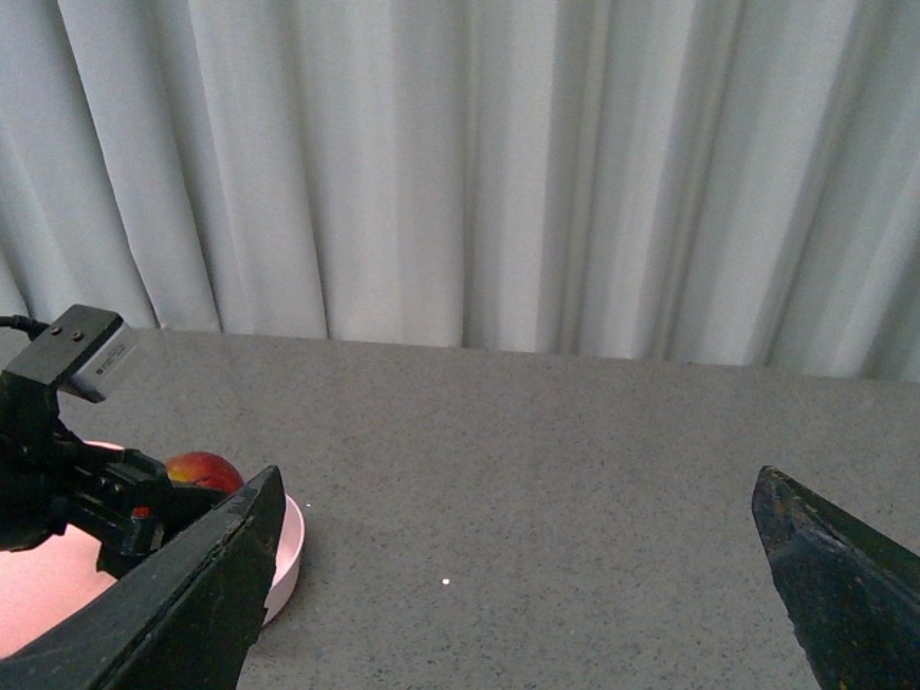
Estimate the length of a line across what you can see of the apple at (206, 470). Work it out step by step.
Physical span ~ 5.0 cm
Edges: (167, 461), (242, 479)
Apparent span = sqrt((242 - 167)**2 + (479 - 461)**2) = 77 px
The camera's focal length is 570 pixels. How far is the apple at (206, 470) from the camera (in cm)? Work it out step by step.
Depth = focal length * physical span / apparent span = 570 * 5.0 / 77 = 37.0 cm
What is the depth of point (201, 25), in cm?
54.1
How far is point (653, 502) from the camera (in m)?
0.496
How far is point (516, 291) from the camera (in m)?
0.684
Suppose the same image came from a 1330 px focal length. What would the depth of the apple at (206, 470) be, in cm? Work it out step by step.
Depth = focal length * physical span / apparent span = 1330 * 5.0 / 77 = 86.4 cm
